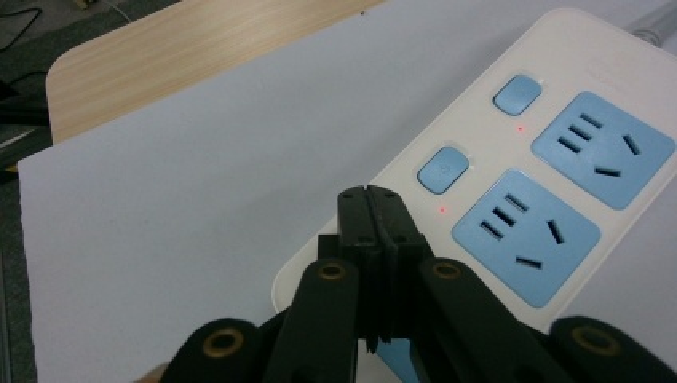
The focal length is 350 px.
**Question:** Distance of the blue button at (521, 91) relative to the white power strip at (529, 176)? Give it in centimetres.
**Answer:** Around 3.4 centimetres.

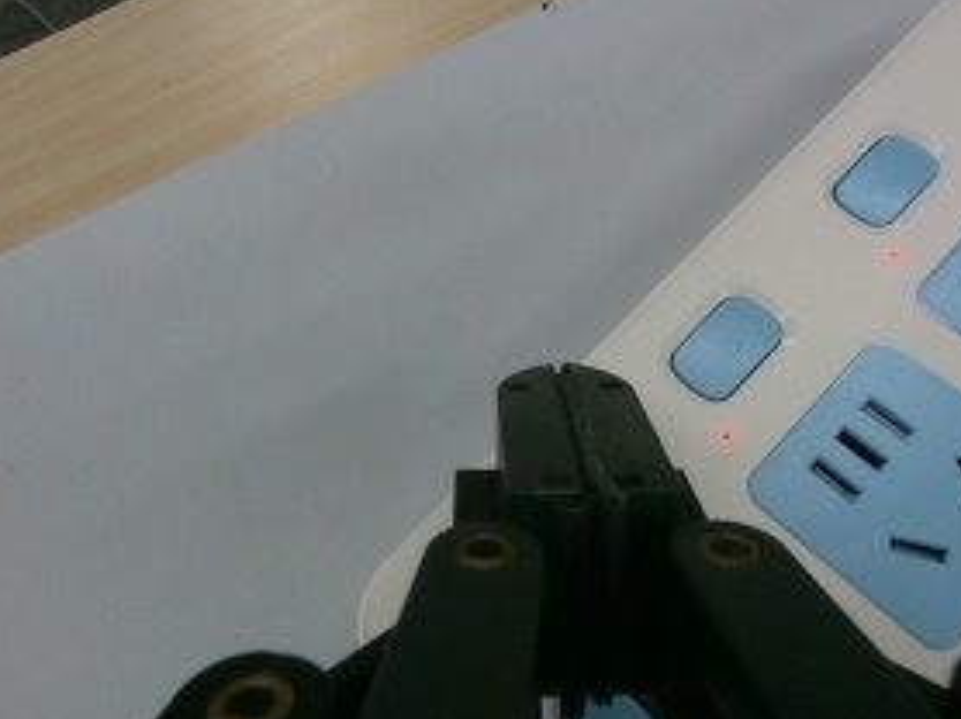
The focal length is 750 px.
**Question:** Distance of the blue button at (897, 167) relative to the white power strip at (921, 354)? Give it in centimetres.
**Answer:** Around 3.5 centimetres.

